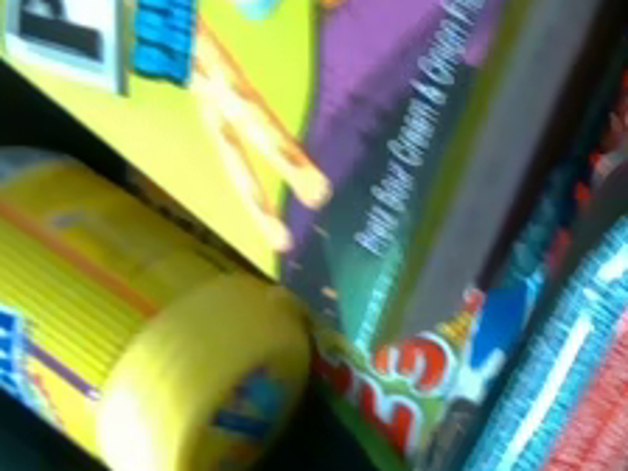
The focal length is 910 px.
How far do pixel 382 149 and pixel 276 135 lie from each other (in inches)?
0.79

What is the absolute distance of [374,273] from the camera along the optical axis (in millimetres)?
127

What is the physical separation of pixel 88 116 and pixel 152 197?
0.264ft

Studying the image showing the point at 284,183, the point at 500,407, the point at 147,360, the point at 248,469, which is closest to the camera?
the point at 500,407

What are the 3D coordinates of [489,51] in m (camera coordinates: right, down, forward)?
(0.022, -0.023, 0.113)

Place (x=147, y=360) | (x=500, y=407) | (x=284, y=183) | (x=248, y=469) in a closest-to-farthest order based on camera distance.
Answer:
(x=500, y=407), (x=284, y=183), (x=147, y=360), (x=248, y=469)

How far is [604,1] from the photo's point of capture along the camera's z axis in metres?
0.124

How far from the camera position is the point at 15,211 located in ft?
0.753

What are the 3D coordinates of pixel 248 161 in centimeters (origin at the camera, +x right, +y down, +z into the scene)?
(-0.9, -1.1, 14.1)

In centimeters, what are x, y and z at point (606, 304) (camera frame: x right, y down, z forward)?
(3.4, 0.8, 10.2)

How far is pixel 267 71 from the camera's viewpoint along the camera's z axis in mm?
135

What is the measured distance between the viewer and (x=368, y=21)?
0.120 meters

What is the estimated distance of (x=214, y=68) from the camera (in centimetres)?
14.2

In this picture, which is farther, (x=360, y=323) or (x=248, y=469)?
(x=248, y=469)

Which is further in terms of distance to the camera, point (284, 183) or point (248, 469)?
point (248, 469)

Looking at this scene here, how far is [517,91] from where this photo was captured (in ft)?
0.393

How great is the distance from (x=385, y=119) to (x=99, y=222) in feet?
0.396

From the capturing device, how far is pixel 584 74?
131 mm

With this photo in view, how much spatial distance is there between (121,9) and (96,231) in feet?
0.257

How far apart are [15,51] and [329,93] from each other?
0.079m

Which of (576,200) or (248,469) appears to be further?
(248,469)

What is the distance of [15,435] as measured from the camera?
0.234m

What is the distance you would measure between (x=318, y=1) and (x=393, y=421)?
0.417 ft
